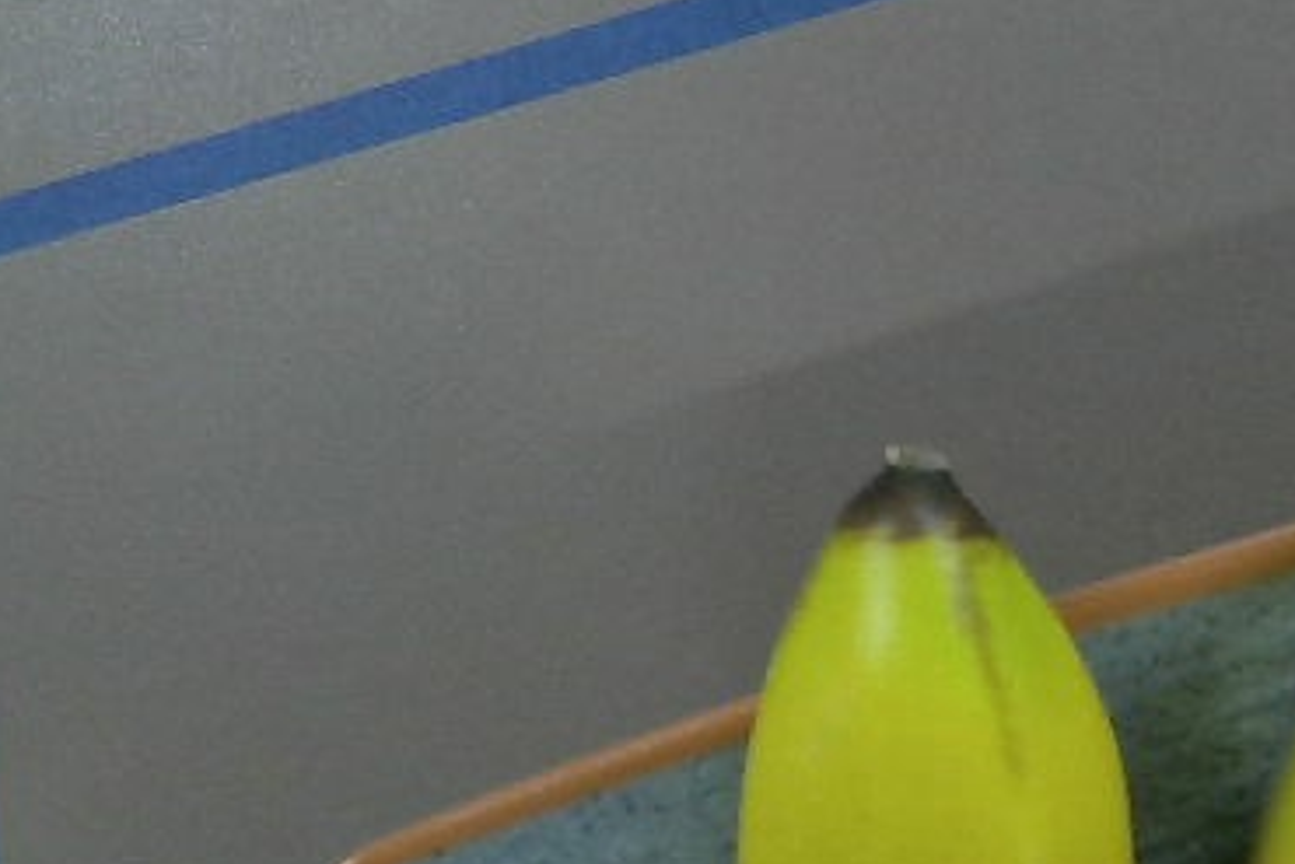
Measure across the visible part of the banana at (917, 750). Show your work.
Actual size ~ 3.5 cm
Opposite edges: (750, 750), (1118, 750)
Size in pixels = 1118 - 750 = 368 px
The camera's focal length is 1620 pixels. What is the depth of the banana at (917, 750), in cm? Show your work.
Depth = focal length * actual size / size in pixels = 1620 * 3.5 / 368 = 15.4 cm
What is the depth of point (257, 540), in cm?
25.7
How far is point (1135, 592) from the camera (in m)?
0.178
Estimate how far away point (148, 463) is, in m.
0.263
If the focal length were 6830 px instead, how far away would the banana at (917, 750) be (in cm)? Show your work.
Depth = focal length * actual size / size in pixels = 6830 * 3.5 / 368 = 65.0 cm
